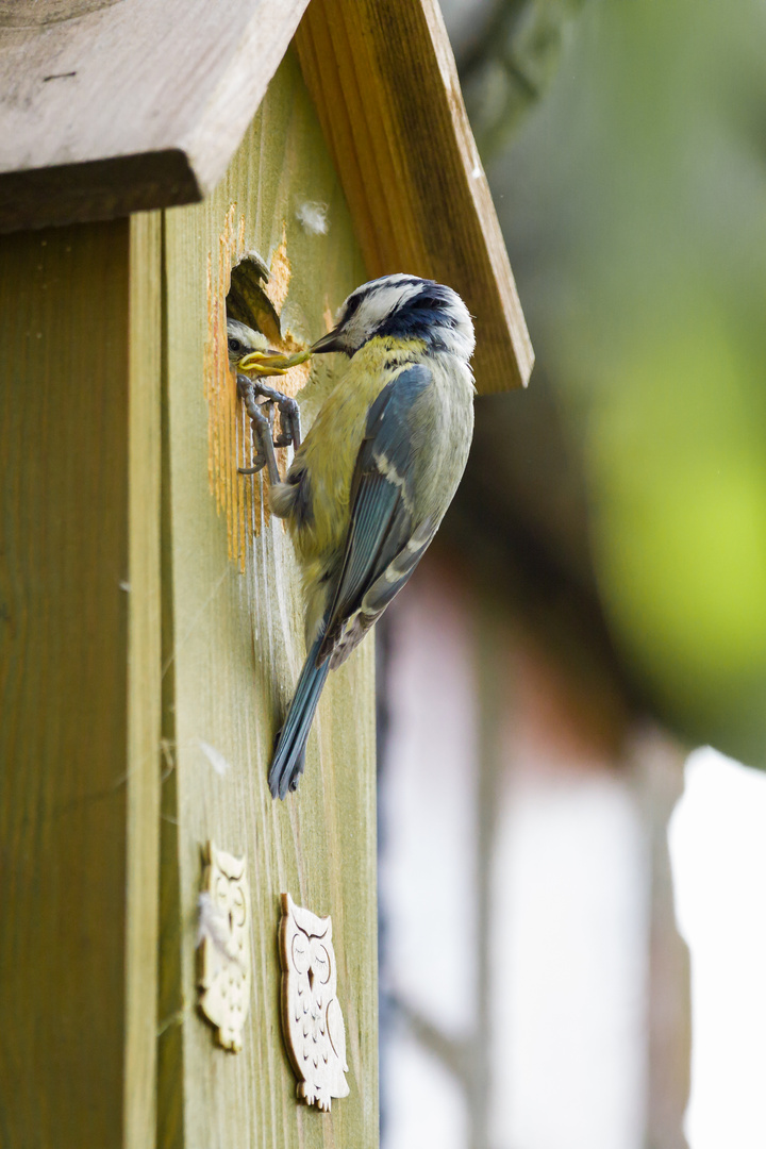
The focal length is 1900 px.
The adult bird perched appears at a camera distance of 39.6 cm.
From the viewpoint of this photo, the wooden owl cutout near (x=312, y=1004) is 37.1 cm away.
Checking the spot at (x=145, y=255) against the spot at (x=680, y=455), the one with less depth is the spot at (x=145, y=255).
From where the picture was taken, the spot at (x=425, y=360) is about 41.6 cm away.
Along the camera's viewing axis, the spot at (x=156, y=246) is 33.6 cm out.
